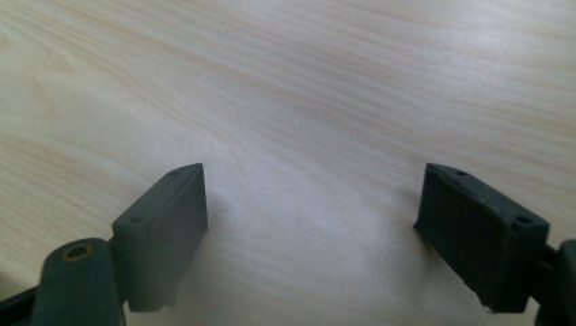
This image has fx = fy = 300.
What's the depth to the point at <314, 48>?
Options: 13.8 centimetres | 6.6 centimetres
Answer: 13.8 centimetres
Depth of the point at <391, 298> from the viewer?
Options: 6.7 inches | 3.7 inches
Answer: 3.7 inches
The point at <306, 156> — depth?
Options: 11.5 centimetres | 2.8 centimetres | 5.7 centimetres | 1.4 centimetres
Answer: 11.5 centimetres
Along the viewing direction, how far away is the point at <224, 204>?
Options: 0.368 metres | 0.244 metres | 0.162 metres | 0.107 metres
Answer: 0.107 metres
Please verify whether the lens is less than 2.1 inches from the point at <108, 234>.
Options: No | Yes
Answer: No
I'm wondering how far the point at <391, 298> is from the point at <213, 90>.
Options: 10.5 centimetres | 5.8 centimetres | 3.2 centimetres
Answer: 10.5 centimetres
